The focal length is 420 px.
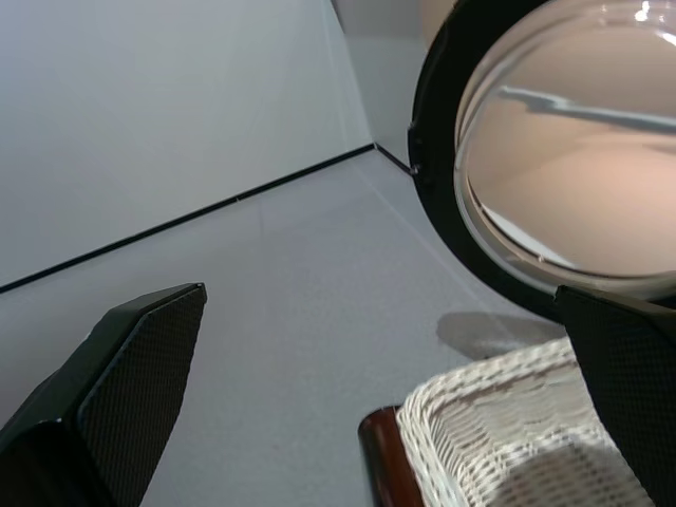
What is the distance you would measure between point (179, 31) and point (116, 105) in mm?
355

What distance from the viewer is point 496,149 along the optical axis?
0.420 metres

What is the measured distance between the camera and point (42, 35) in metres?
1.362

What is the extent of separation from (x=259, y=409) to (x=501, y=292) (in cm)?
51.0

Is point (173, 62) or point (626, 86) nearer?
point (626, 86)

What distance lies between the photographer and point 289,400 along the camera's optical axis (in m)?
0.797

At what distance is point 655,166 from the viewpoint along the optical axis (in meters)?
0.345

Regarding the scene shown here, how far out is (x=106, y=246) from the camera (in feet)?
5.740

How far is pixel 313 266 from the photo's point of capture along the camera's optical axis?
1.155m

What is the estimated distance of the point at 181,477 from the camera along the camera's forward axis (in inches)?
28.71

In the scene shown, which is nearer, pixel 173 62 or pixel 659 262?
pixel 659 262

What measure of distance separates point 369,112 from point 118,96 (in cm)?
95.2

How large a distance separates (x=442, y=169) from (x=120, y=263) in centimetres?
139.1

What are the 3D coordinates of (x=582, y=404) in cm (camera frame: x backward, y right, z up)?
(-24.8, 15.0, -8.8)

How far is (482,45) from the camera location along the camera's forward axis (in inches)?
14.96

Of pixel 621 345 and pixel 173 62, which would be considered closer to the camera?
pixel 621 345

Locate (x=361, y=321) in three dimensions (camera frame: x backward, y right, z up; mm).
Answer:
(-916, 59, -140)

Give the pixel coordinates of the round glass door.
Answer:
[560,158]
